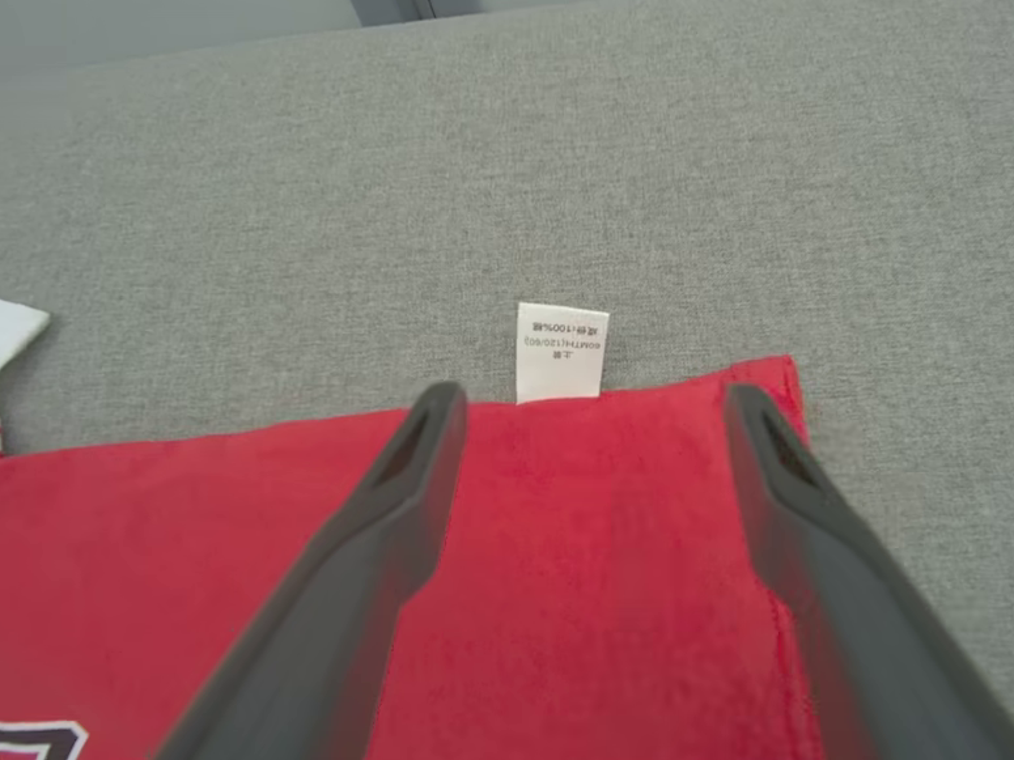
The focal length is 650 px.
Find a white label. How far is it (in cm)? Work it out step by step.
Location: (561, 352)
Endpoints: (559, 398), (563, 307)
Size in the image = √((563 - 559)² + (398 - 307)²) = 91 px
Physical size ≈ 2.8 cm
Distance = focal length · physical size / size in the image = 650 · 2.8 / 91 = 20.0 cm
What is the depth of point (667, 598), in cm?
17.6
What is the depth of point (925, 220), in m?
0.218
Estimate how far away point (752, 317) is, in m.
0.208
